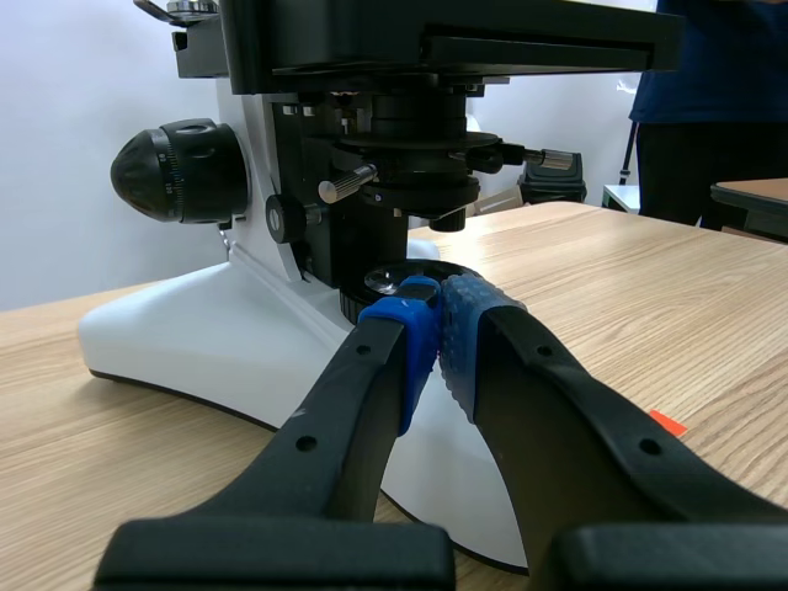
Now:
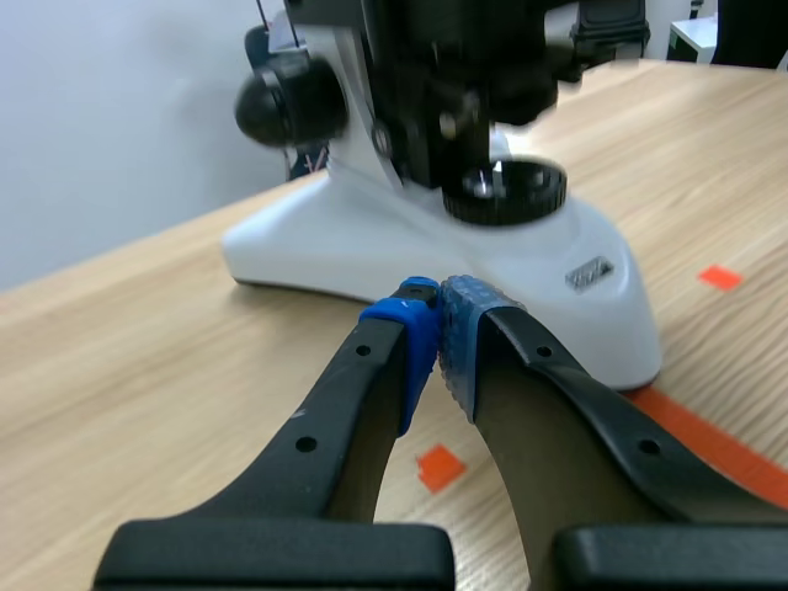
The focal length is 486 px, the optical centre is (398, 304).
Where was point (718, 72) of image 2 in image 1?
[647, 220]
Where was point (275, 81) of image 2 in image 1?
[165, 142]
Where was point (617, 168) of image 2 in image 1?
[552, 295]
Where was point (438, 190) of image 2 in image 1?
[337, 289]
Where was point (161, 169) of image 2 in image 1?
[92, 247]
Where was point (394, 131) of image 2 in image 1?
[291, 208]
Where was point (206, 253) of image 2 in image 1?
[77, 335]
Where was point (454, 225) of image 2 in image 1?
[351, 330]
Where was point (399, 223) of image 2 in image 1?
[291, 322]
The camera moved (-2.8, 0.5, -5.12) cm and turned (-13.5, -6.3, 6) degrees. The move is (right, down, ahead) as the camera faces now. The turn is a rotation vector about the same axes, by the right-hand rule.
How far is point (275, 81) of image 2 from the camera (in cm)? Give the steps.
Same point in image 1: (165, 142)
Lens distortion: small
Without the rotation = (165, 142) rotated by (13.5, 6.3, -6) degrees = (185, 39)
Shift in x = 185 - 275 = -90 px
Pixels from centre = 185 - 398 = -213 px
Depth = (focal length · move right - pixels from centre · move ahead) / shift = (486 · (-2.8) - (-213) · (-5.12)) / (-90) = (-1360.8 - 1090.56) / (-90) = -2451.36 / (-90) = 27.2 cm
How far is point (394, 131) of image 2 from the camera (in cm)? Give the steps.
Same point in image 1: (291, 208)
Lens distortion: small
Without the rotation = (291, 208) rotated by (13.5, 6.3, -6) degrees = (324, 94)
Shift in x = 324 - 394 = -70 px
Pixels from centre = 324 - 398 = -74 px
Depth = (focal length · move right - pixels from centre · move ahead) / shift = (486 · (-2.8) - (-74) · (-5.12)) / (-70) = (-1360.8 - 378.88) / (-70) = -1739.68 / (-70) = 24.9 cm
